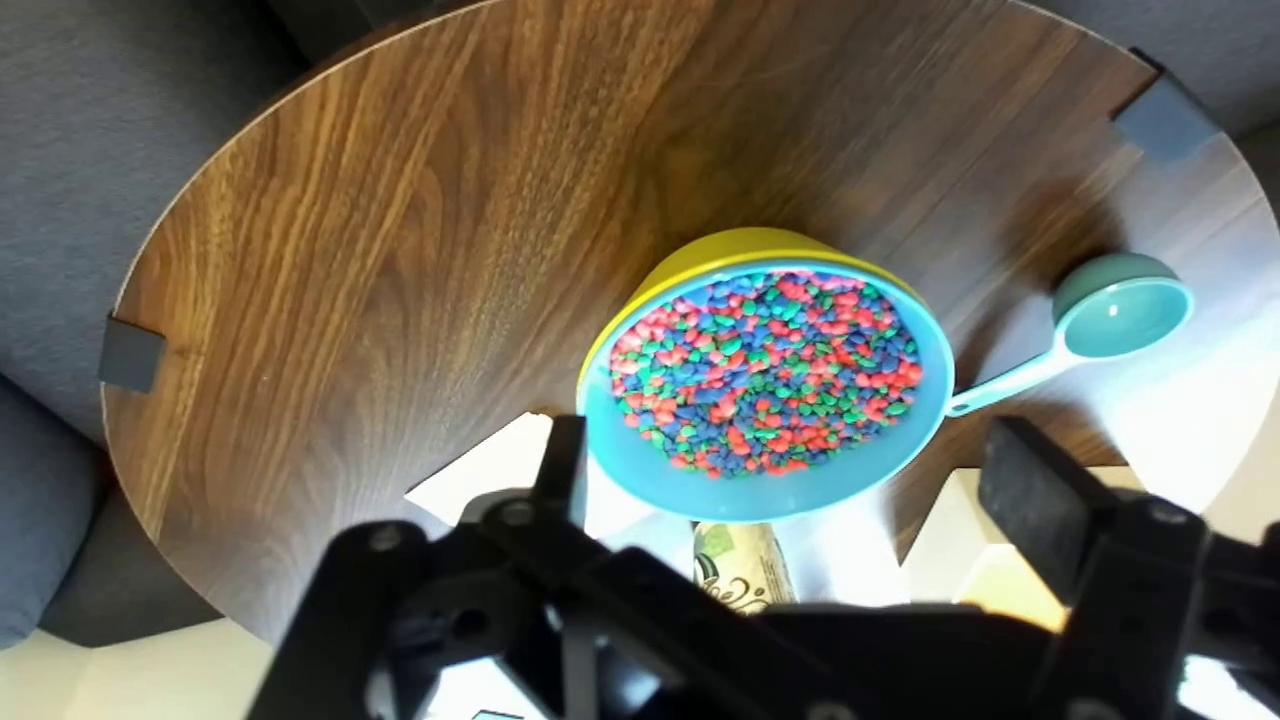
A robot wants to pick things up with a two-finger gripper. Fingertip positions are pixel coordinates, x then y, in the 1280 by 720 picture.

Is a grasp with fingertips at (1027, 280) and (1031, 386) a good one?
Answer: Yes

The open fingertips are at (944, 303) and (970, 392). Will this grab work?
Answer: No

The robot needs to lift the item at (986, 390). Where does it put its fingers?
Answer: [[1016, 306], [1180, 270]]

